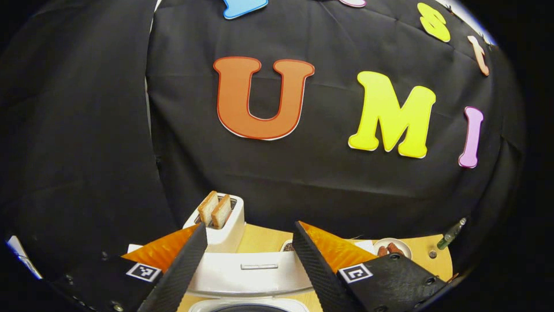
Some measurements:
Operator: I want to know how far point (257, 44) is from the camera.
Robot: Roughly 19.4 inches from the viewpoint.
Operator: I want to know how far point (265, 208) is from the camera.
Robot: Roughly 27.1 inches from the viewpoint.
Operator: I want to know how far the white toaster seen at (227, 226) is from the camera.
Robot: Roughly 16.1 inches from the viewpoint.
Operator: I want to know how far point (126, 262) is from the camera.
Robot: Roughly 2.2 inches from the viewpoint.
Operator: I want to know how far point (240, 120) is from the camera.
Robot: Roughly 23.6 inches from the viewpoint.
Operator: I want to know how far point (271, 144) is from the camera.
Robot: Roughly 24.5 inches from the viewpoint.
